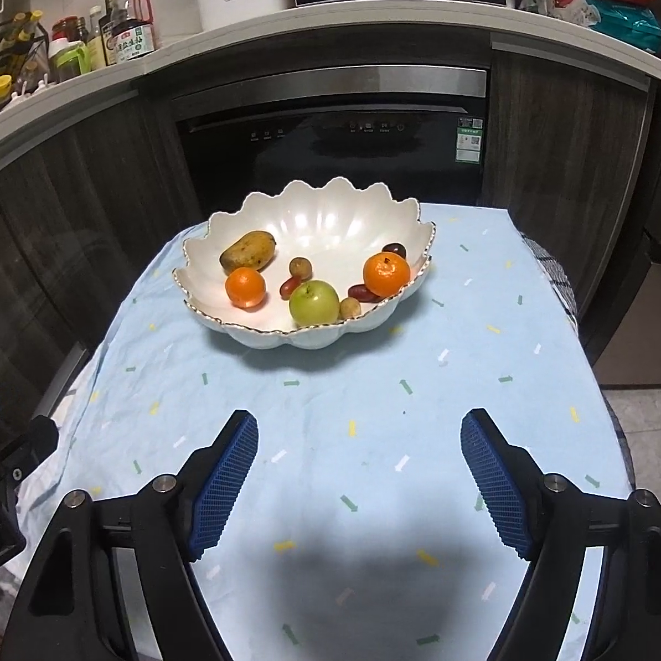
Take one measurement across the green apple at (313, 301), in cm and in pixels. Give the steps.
True size ≈ 4.7 cm
Endpoints: (288, 305), (339, 299)
Apparent size = √((339 − 288)² + (305 − 299)²) = 51 px
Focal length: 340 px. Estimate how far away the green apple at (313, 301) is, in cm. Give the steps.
Distance = focal length × true size / apparent size = 340 × 4.7 / 51 = 31.3 cm
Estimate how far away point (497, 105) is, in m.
0.454
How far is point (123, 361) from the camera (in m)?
0.325
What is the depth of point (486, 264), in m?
0.397
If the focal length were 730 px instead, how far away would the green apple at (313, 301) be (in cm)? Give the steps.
Distance = focal length × true size / apparent size = 730 × 4.7 / 51 = 67.3 cm
